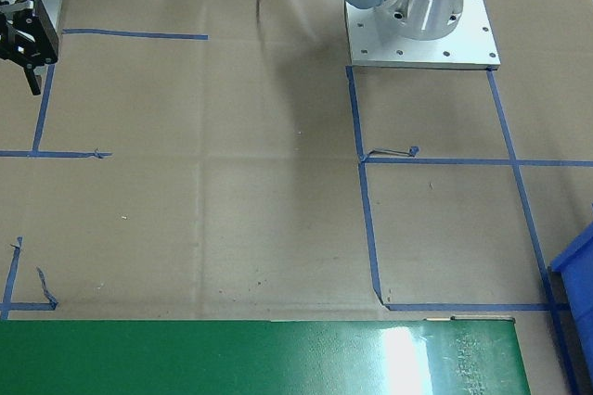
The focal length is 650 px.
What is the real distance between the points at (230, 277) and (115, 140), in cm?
28.5
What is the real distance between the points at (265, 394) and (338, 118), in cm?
47.6
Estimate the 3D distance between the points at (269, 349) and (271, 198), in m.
0.256
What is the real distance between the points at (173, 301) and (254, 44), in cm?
48.2
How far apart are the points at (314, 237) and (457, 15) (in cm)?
49.2
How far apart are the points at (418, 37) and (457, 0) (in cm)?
8.4
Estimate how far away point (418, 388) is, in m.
0.744
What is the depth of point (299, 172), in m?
0.966
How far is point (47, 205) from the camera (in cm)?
91.9
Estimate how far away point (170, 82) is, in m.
1.035
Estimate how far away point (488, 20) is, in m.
1.143
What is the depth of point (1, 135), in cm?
98.1
